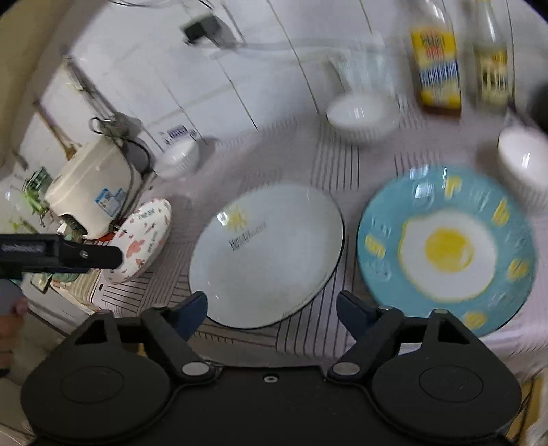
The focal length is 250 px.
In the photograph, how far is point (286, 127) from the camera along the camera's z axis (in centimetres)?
50.8

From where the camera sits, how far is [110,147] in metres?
0.545

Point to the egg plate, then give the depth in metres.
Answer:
[445,250], 0.225 metres

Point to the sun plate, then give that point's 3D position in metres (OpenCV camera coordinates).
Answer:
(267,254), at (-0.004, 0.022, 0.328)

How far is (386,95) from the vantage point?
0.350m

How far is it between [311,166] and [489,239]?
28.5 centimetres

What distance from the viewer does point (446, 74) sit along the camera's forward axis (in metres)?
0.270

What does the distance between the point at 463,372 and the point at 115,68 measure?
72.9 centimetres

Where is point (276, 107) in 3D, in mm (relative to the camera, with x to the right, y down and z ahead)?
(13, -276, 495)

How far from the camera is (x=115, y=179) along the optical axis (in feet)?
1.829

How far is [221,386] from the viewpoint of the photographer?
0.052 meters

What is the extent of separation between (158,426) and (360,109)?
463 millimetres

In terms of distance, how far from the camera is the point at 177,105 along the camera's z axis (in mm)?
524

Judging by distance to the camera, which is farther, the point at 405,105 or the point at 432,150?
the point at 405,105

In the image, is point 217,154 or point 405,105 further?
point 217,154

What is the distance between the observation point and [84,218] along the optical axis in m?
0.505

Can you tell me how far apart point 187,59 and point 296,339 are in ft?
1.783

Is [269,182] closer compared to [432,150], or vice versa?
[432,150]

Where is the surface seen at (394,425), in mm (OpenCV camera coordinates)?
(25, 38, 37)
